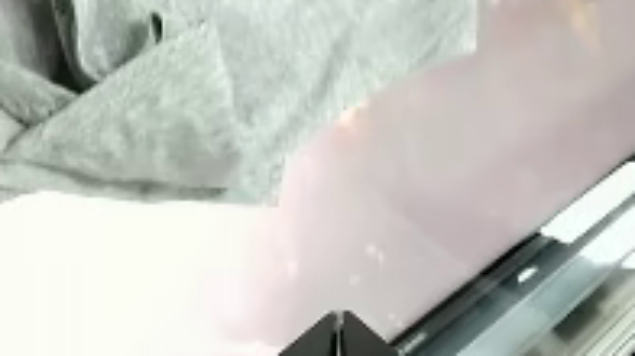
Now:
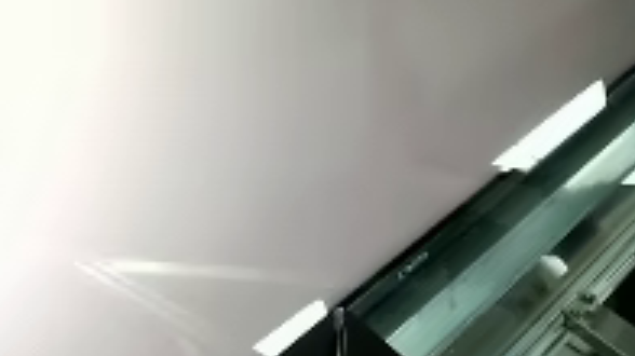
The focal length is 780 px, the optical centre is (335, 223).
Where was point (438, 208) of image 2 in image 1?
[437, 289]
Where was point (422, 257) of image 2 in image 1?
[422, 336]
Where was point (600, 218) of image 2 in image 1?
[601, 300]
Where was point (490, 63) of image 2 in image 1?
[486, 153]
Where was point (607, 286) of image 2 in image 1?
out of view
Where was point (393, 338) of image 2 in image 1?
out of view
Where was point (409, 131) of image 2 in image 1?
[408, 216]
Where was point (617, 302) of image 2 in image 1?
out of view
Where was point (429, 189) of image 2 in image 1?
[427, 271]
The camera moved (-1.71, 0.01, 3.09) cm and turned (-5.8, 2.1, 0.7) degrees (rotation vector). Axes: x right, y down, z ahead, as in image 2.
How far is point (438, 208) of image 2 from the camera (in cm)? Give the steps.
Match in image 1: (437, 289)
Lens distortion: small
Without the rotation = (437, 289) rotated by (5.8, -2.1, -0.7) degrees = (408, 209)
Disparity in x = 408 − 438 = -30 px
Pixels from centre = 408 − 335 = 73 px
Depth = (focal length × move right − pixels from centre × move ahead) / disparity = (780 × (-1.71) − 73 × 3.09) / (-30) = (-1333.8 − 225.57) / (-30) = -1559.37 / (-30) = 52.0 cm
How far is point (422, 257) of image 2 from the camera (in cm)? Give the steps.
Match in image 1: (422, 336)
Lens distortion: small
Without the rotation = (422, 336) rotated by (5.8, -2.1, -0.7) degrees = (393, 255)
Disparity in x = 393 − 422 = -29 px
Pixels from centre = 393 − 335 = 58 px
Depth = (focal length × move right − pixels from centre × move ahead) / disparity = (780 × (-1.71) − 58 × 3.09) / (-29) = (-1333.8 − 179.22) / (-29) = -1513.02 / (-29) = 52.2 cm
